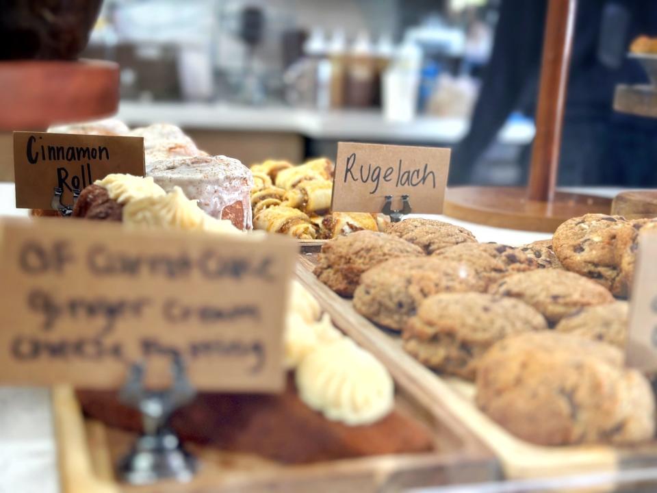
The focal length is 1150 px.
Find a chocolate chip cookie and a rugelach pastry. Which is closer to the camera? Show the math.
Chocolate chip cookie: pixel (465, 329), depth ~ 64.7 cm
Rugelach pastry: pixel (285, 222), depth ~ 93.2 cm
Compare the depths: 64.7 < 93.2
Answer: chocolate chip cookie
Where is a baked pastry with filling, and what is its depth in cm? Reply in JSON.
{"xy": [210, 184], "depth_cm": 80.9}
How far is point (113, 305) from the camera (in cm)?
56.4
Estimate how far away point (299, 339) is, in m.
0.610
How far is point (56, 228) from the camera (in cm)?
55.3
